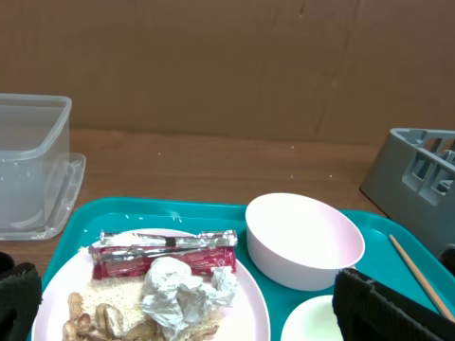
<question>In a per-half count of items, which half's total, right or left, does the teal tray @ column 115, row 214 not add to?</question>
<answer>right</answer>
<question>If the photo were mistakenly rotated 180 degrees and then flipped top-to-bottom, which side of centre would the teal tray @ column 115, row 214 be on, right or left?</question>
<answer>right</answer>
